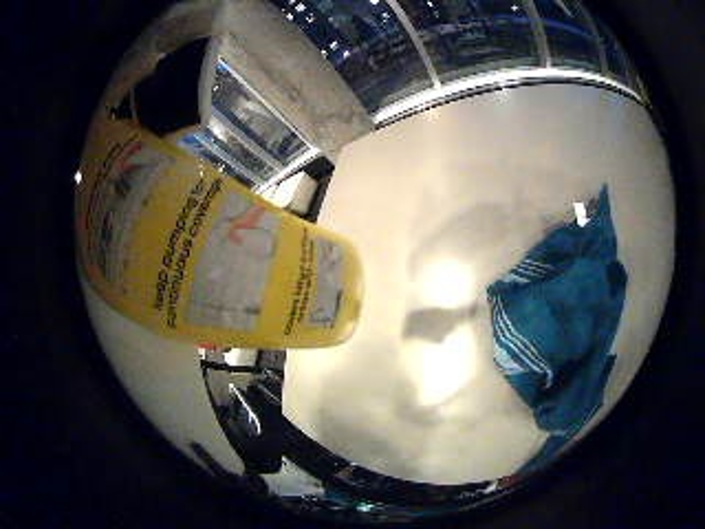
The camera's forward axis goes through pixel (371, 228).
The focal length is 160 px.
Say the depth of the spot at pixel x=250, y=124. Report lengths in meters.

Its depth is about 2.015 m.

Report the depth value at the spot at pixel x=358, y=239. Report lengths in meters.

Somewhere near 0.373 m.

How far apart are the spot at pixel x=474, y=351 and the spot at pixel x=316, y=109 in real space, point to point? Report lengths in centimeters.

Somewhere around 151.0 cm.

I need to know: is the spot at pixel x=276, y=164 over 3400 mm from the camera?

No.

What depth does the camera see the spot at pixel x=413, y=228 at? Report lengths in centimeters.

31.3 cm.

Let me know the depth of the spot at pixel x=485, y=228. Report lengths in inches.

Around 9.4 in.

